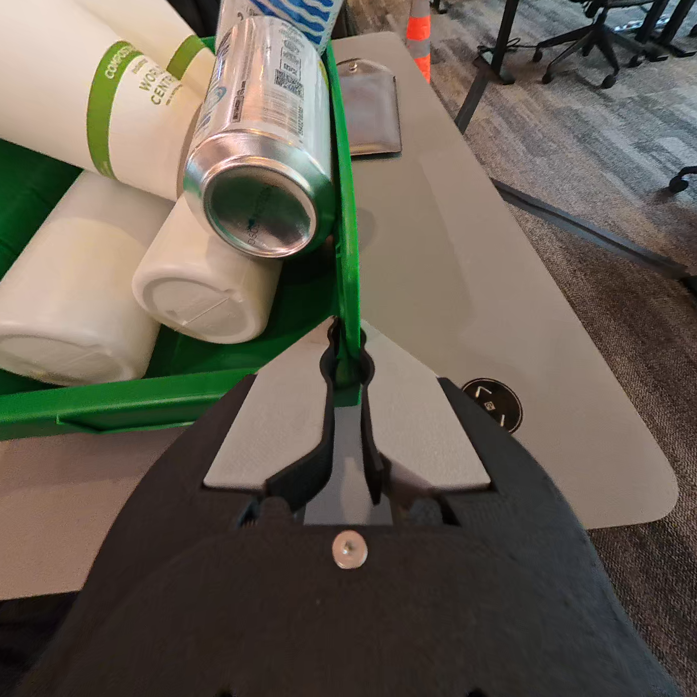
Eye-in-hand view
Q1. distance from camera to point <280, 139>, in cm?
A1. 10.4 cm, roughly.

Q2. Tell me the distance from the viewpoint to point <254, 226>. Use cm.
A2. It's 12.5 cm away.

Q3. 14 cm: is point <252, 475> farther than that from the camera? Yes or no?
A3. no

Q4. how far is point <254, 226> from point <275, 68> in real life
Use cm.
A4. Straight line: 6.5 cm.

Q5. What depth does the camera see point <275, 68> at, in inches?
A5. It's roughly 4.8 in from the lens.

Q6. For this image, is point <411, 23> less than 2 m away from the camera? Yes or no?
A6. yes

